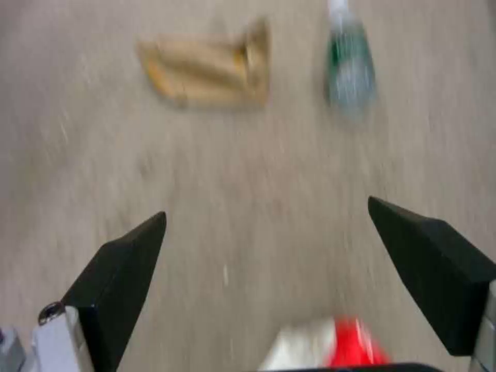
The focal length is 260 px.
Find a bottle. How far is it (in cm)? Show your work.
Position in the image: (350, 66)
Edges: (327, 55), (370, 54)
Apparent size = √((370 - 327)² + (55 - 54)²) = 43 px
Real size ≈ 5.3 cm
Depth = focal length · real size / apparent size = 260 · 5.3 / 43 = 32.0 cm
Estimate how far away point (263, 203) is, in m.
0.30
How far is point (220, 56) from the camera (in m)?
0.33
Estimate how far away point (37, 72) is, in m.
0.37
